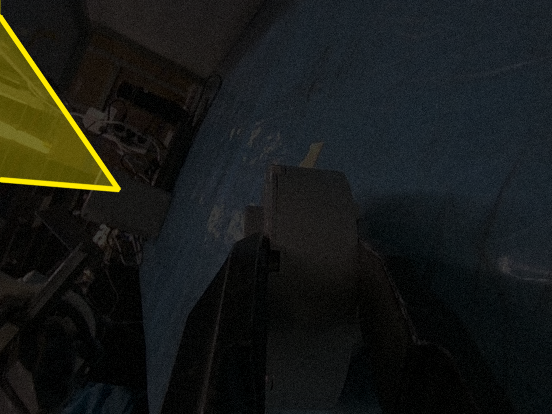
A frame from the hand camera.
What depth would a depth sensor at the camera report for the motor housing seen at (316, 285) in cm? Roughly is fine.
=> 9
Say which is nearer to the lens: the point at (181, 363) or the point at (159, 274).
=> point at (181, 363)
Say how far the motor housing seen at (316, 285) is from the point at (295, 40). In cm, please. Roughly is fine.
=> 35
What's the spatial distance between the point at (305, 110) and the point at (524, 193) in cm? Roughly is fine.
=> 20
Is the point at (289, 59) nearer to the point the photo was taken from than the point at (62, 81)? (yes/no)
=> yes
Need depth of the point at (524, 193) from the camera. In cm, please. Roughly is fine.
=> 10
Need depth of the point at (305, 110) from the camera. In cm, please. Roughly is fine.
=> 27
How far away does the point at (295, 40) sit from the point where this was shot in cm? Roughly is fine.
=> 37
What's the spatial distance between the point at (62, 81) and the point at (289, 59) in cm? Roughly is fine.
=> 78
